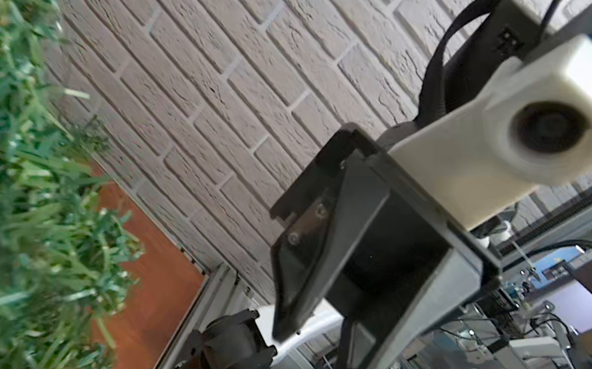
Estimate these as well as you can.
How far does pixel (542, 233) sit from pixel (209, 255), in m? 0.554 m
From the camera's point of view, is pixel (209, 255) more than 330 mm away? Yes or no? yes
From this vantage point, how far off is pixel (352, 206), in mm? 186 mm
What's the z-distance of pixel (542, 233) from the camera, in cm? 70.6 cm
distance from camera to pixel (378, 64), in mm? 676 mm
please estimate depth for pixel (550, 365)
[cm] 75.2 cm
